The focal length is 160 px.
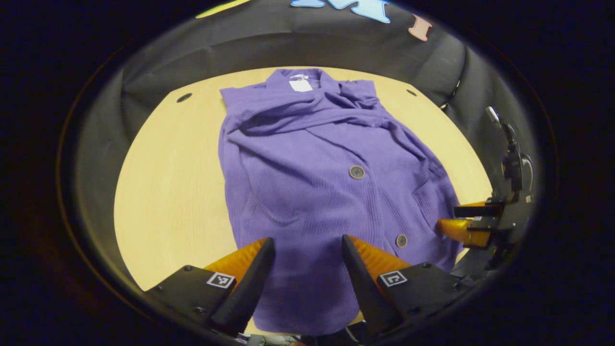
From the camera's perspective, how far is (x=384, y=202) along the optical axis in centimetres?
18.0

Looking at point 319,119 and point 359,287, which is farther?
point 319,119

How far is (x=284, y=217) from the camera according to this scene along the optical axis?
0.162 meters

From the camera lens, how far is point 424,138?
0.297 m

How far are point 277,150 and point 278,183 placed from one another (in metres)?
0.057

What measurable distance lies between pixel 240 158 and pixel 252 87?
0.830ft

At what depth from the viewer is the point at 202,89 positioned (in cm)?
34.4

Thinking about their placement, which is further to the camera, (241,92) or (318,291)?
(241,92)

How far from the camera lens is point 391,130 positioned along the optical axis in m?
0.254

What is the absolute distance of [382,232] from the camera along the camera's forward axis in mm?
155

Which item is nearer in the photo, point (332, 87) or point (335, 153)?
point (335, 153)

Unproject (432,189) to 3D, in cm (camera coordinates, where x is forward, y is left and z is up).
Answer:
(18.4, -19.7, -2.3)

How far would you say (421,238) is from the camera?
0.496 feet

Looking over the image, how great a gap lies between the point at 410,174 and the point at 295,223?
0.636ft

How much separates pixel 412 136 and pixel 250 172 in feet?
0.939

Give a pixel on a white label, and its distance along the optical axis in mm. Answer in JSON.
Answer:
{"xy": [301, 85], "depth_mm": 336}

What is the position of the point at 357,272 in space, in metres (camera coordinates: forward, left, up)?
(0.081, -0.034, -0.073)

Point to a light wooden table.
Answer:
(168, 192)

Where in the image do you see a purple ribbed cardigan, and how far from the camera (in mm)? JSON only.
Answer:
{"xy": [307, 192], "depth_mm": 177}

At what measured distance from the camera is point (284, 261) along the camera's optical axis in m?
0.135
